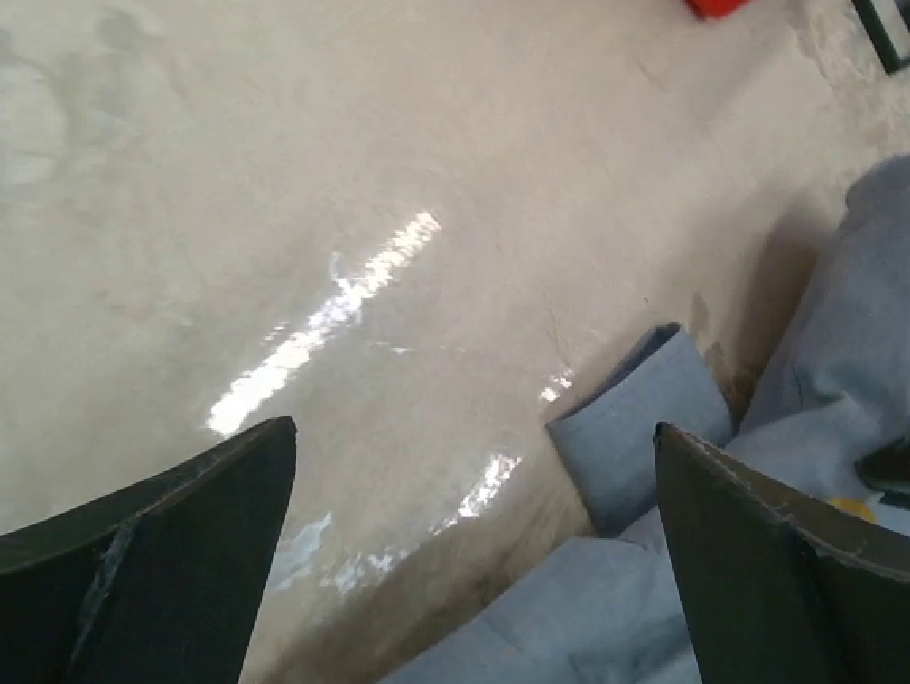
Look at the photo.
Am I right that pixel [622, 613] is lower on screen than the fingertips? yes
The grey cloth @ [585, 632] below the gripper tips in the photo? yes
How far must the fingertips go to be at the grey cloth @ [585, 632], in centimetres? approx. 11.2 centimetres
